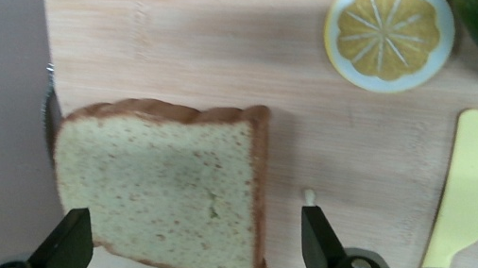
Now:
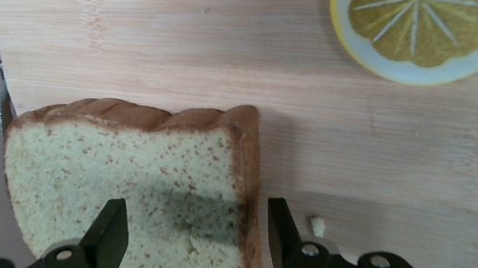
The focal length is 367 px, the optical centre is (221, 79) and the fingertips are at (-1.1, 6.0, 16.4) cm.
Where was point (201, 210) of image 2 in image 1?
[224, 183]
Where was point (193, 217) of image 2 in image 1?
[217, 189]
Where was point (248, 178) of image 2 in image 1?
[262, 159]
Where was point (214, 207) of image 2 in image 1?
[235, 180]
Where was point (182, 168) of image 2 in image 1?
[211, 151]
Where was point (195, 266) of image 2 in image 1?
[215, 228]
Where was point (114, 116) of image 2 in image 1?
[158, 112]
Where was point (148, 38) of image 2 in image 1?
[185, 53]
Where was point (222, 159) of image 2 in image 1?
[243, 144]
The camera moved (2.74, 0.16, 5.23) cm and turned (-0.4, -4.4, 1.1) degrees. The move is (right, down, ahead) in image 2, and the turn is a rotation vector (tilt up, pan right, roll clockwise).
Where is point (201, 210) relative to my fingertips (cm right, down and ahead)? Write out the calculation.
Match in image 1: (224, 183)
Lens distortion: small
With the camera's turn undone = (224, 183) rotated by (0.4, 4.4, -1.1) degrees = (254, 180)
Disparity in x = 254 - 201 = 53 px
Pixels from centre = 254 - 221 = 33 px
Depth = (focal length · move right - pixels from centre · move ahead) / disparity = (367 · 2.74 - 33 · 5.23) / 53 = (1005.58 - 172.59) / 53 = 832.99 / 53 = 15.7 cm
Right of the camera = (x - centre x) · depth / focal length = (201 - 221) · 15.7 / 367 = -0.9 cm
Down from the camera = (y - centre y) · depth / focal length = (210 - 79) · 15.7 / 367 = 5.6 cm
Offset = (right, down, depth) - fingertips = (-0.9, 5.6, 15.7) - (-1.1, 6.0, 16.4) = (0.2, -0.4, -0.7) cm
Would the fingertips close on that exact spot? yes
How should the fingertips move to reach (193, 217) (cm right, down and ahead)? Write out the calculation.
Match in image 1: (217, 189)
Lens distortion: small
With the camera's turn undone = (217, 189) rotated by (0.4, 4.4, -1.1) degrees = (247, 186)
Disparity in x = 247 - 193 = 54 px
Pixels from centre = 247 - 221 = 26 px
Depth = (focal length · move right - pixels from centre · move ahead) / disparity = (367 · 2.74 - 26 · 5.23) / 54 = (1005.58 - 135.98) / 54 = 869.6 / 54 = 16.1 cm
Right of the camera = (x - centre x) · depth / focal length = (193 - 221) · 16.1 / 367 = -1.2 cm
Down from the camera = (y - centre y) · depth / focal length = (217 - 79) · 16.1 / 367 = 6.1 cm
Offset = (right, down, depth) - fingertips = (-1.2, 6.1, 16.1) - (-1.1, 6.0, 16.4) = (-0.1, 0.1, -0.3) cm
Would the fingertips close on that exact spot? yes
